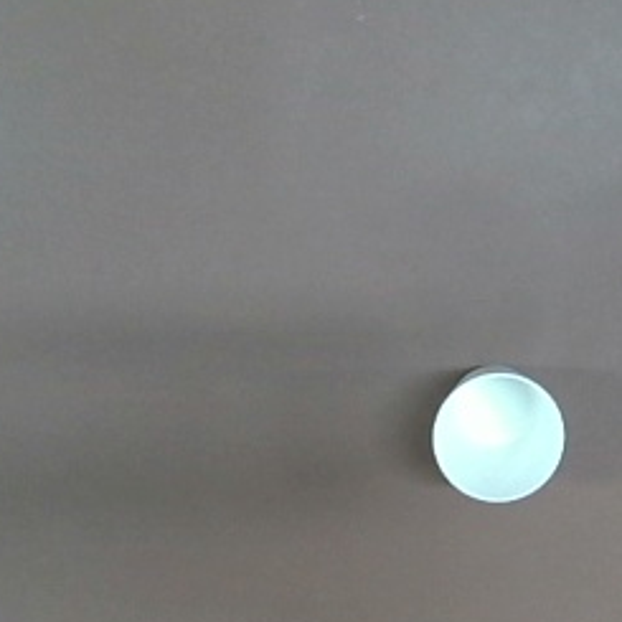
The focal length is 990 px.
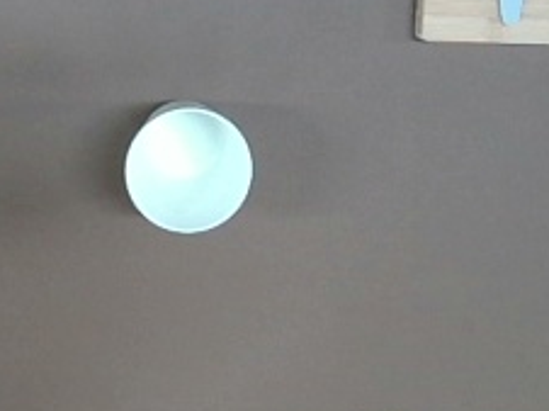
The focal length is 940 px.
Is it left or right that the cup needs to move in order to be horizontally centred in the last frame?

right

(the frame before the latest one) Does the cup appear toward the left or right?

right

